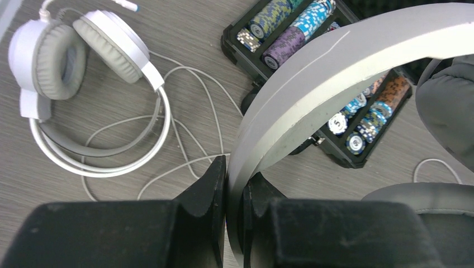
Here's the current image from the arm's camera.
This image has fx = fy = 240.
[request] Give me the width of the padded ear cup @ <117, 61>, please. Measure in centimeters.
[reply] 2.3 cm
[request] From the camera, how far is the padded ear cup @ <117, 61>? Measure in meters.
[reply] 0.304 m
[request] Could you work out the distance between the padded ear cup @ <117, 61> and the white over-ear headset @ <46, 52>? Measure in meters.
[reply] 0.073 m
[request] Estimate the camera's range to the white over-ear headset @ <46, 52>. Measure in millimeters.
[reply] 273 mm
